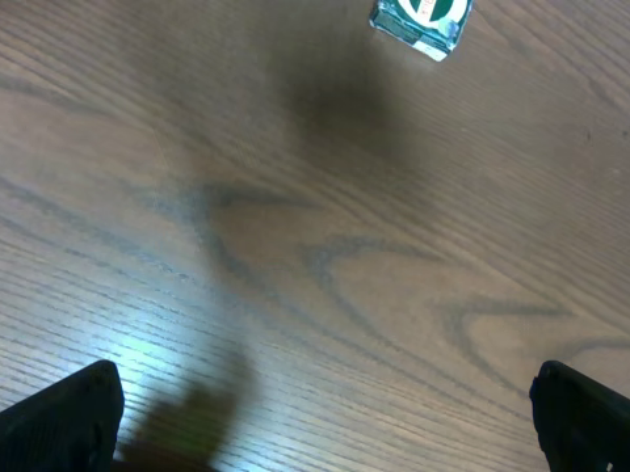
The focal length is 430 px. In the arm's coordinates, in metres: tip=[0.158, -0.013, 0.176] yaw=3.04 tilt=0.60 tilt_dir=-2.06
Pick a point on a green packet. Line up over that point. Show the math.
Green packet: at (423, 21)
Where the gripper would land: (249, 314)
Gap right in the picture ≈ 0.110 m
Gap up in the picture ≈ 0.199 m
Picture right, in the arm's axes = (cos(yaw), sin(yaw)) = (cos(3.04), sin(3.04)) = (-0.995, 0.101)
Picture up, in the arm's axes = (-sin(yaw), cos(yaw)) = (-0.101, -0.995)
Move = gap right × picture right + gap up × picture up = 0.110 × (-0.995, 0.101) + 0.199 × (-0.101, -0.995) = (-0.130, -0.187) m
New position = tip + move = (0.158, -0.013) + (-0.130, -0.187) = (0.028, -0.200) m
Length of the move = √((-0.130)² + (-0.187)²) = 0.228 m
Already lined up (within 0.02 m)? 0.228 ≥ 0.02, so no
